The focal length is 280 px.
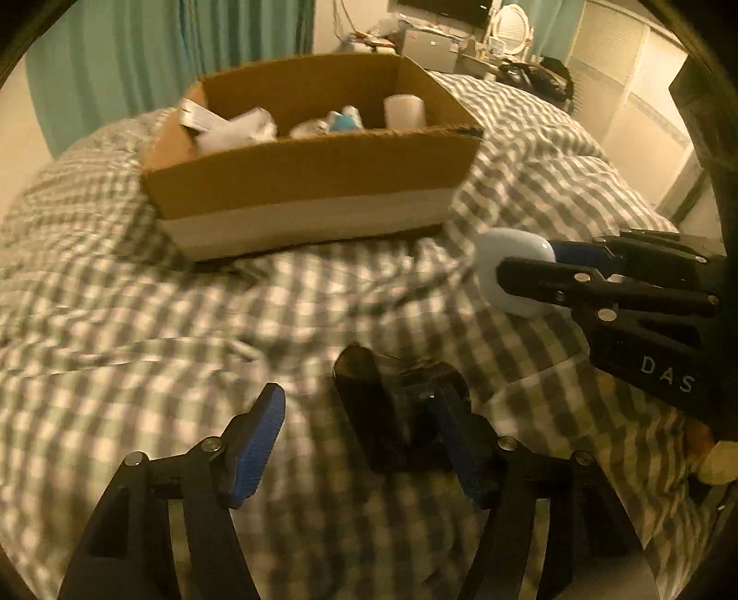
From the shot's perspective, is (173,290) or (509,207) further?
(509,207)

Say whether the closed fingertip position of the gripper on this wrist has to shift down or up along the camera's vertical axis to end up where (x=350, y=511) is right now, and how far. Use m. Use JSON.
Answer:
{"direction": "down", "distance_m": 0.061}

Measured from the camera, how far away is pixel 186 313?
152mm

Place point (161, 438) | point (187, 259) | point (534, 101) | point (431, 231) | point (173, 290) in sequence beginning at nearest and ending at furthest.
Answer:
point (161, 438) → point (173, 290) → point (187, 259) → point (431, 231) → point (534, 101)

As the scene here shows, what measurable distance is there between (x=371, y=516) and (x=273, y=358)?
3.77 inches

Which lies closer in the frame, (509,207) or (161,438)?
(161,438)

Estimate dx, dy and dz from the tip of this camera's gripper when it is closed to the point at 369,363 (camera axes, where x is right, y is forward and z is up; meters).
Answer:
(0.005, 0.004, 0.012)

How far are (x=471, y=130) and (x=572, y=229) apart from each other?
9.3 centimetres

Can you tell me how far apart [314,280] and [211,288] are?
7.4 cm

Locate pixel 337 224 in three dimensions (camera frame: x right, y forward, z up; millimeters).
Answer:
(-14, 187, 62)

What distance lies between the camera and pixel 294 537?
0.331ft

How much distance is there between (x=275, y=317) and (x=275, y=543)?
0.115 meters

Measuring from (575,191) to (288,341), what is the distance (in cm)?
23.0

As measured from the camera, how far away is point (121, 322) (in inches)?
4.71

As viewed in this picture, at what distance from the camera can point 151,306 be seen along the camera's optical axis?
0.137 metres

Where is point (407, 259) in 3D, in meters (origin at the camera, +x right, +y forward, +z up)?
(0.037, 0.210, 0.042)

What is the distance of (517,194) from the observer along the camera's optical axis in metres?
0.190

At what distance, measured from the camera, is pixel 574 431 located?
3.51 inches

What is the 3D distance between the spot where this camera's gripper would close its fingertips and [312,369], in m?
0.040

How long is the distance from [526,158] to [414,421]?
243mm

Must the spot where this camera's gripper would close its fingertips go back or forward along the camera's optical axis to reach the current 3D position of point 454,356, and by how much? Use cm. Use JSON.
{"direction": "forward", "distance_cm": 3.6}

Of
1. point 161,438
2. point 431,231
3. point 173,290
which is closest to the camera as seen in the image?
point 161,438

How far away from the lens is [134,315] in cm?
12.7

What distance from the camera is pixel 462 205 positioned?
0.212 m

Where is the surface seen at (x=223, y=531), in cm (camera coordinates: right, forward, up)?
(-3.1, 4.5, -4.9)

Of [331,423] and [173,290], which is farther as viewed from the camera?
[173,290]

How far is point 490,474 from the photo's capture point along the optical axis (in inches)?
2.55
